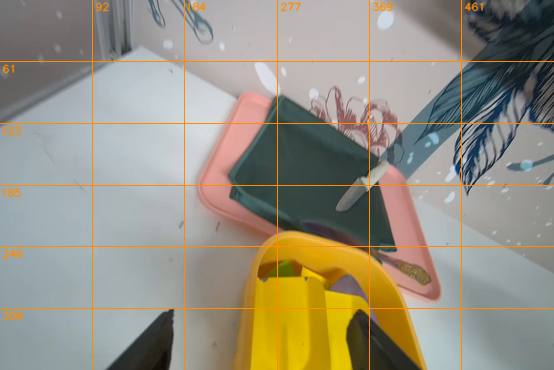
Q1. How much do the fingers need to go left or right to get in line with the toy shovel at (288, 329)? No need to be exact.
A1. right 2 centimeters

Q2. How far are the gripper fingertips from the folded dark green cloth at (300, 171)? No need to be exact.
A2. 28 centimeters

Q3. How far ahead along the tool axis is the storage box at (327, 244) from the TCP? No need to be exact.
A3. 11 centimeters

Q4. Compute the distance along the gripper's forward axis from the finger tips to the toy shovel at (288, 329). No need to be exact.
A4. 5 centimeters

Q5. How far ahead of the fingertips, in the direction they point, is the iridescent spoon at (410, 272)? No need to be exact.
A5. 18 centimeters

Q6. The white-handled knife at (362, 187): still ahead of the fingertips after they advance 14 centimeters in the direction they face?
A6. yes

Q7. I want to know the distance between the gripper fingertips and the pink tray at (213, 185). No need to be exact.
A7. 20 centimeters

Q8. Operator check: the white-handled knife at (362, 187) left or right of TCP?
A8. right

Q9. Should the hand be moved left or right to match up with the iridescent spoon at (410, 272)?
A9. right

